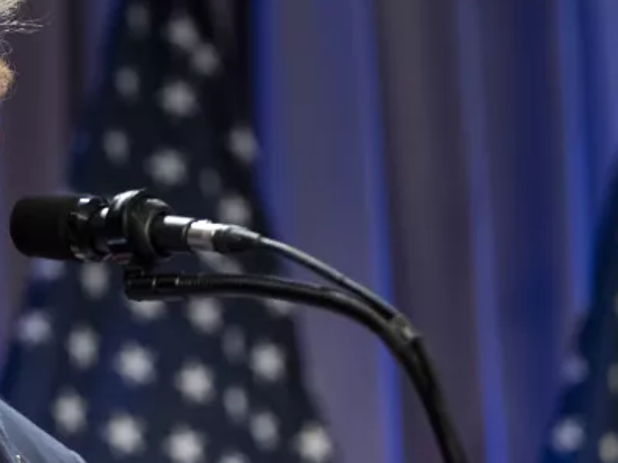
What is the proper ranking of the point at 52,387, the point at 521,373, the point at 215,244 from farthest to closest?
the point at 521,373 → the point at 52,387 → the point at 215,244

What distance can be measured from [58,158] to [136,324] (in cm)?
36

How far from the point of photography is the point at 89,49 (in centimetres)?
824

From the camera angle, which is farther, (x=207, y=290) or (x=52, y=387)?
(x=52, y=387)

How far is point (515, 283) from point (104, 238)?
4.78 meters

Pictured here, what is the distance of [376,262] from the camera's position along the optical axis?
8762 mm

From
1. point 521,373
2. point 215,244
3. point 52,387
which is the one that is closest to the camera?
point 215,244

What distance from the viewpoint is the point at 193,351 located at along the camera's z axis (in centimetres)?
808

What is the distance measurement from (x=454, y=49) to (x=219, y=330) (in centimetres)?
129

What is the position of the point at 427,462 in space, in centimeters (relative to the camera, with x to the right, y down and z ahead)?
(25, 49, 867)

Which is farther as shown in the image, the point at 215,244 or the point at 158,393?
the point at 158,393

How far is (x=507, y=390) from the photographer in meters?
9.02

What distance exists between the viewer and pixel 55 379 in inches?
304

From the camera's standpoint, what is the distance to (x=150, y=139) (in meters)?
8.22

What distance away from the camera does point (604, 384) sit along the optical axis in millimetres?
9044

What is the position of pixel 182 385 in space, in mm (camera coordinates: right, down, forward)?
(-246, 300, 8001)

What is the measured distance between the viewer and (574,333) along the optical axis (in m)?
9.16

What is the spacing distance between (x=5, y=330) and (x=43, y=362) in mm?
94

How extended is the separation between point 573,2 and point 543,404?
103cm

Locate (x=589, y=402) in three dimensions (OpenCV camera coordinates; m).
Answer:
(0.61, 0.37, 9.01)

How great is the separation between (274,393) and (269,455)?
158 millimetres

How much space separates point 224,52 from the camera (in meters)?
8.61
